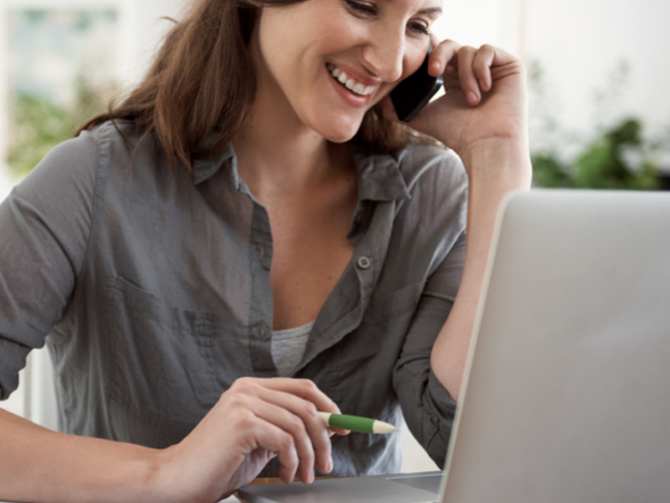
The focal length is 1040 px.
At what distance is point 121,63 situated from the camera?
550 cm

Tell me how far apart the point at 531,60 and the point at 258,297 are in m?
3.91

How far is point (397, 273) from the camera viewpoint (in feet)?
4.33

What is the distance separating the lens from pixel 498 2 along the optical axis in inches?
172

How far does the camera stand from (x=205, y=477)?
2.72 feet

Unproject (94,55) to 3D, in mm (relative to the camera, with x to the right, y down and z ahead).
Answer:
(-1379, -1129, 5874)

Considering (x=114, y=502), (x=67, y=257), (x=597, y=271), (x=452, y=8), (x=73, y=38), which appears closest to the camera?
(x=597, y=271)

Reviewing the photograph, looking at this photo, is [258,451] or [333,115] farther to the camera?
[333,115]

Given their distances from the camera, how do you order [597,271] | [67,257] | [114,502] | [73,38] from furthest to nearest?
[73,38] > [67,257] > [114,502] > [597,271]

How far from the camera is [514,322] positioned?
2.19 feet

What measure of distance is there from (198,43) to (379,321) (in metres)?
0.42

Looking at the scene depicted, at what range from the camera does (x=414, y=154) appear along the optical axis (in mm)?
1435

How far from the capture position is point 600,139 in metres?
4.52

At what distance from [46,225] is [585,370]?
662 mm

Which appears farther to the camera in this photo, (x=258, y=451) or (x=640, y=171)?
(x=640, y=171)

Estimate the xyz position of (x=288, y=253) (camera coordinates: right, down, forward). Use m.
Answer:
(-0.06, 0.00, 1.33)

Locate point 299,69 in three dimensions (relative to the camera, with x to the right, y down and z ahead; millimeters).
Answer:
(-42, -216, 1231)

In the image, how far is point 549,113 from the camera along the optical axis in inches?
195

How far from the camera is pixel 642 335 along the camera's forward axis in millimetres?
718

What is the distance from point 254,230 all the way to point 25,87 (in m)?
4.76

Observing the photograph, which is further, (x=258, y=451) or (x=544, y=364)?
(x=258, y=451)

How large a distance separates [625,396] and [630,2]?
4.74 m

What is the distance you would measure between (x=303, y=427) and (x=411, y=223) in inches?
21.8
